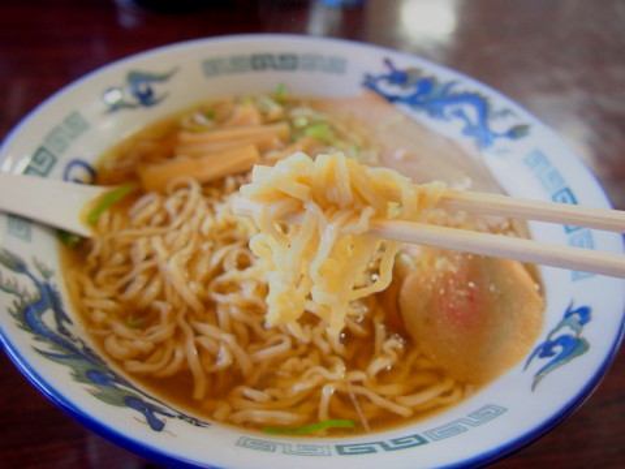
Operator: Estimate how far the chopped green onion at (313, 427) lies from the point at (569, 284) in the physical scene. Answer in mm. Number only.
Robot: 99
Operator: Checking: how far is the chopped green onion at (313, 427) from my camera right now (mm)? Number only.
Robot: 260
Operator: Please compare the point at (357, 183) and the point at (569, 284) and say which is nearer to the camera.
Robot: point at (357, 183)
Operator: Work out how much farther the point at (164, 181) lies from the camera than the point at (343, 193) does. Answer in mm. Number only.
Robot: 98
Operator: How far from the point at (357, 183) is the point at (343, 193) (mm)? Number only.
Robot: 5
